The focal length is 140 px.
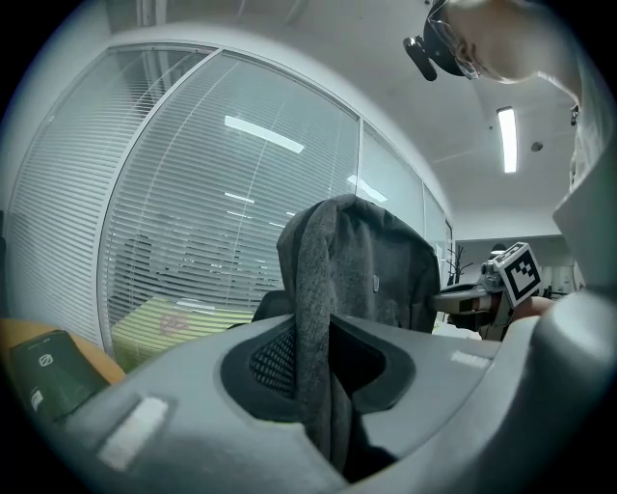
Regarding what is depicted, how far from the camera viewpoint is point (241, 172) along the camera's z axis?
0.517 metres

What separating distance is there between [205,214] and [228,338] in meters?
0.539

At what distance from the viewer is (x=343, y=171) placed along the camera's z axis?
2.544 feet

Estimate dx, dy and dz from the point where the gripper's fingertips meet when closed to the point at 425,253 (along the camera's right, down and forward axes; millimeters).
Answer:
(173, -42, 80)

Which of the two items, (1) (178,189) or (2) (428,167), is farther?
(2) (428,167)

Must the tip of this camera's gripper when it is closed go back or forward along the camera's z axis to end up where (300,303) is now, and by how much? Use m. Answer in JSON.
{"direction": "back", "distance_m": 0.024}

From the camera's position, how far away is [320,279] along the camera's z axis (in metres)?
0.088

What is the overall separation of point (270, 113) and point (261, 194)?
0.455 m

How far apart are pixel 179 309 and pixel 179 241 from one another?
24.3cm

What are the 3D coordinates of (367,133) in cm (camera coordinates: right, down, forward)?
(45.7, -87.3, 92.2)

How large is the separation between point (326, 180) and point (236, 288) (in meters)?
0.650

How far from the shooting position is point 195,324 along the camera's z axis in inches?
16.45

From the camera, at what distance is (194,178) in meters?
0.428

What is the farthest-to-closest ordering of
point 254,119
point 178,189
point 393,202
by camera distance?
point 393,202, point 254,119, point 178,189

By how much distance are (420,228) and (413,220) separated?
0.199 metres

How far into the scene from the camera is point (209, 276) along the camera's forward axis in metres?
0.458

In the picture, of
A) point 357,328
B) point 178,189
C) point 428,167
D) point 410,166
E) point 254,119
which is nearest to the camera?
point 357,328

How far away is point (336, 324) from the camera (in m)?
0.081

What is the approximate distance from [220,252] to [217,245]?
0.087 ft

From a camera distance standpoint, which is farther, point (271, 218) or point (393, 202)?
point (393, 202)

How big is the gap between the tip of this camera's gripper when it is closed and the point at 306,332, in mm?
32

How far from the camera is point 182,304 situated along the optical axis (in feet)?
1.320

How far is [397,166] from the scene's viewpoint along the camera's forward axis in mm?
1099

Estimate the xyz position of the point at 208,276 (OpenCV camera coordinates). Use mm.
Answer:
(-359, 110, 456)

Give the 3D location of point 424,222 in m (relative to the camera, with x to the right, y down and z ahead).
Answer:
(1.254, -0.253, 1.326)

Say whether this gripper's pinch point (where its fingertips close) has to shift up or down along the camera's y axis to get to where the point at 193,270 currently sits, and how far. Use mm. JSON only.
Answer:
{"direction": "down", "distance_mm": 34}

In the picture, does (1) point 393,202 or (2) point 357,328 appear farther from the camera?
(1) point 393,202
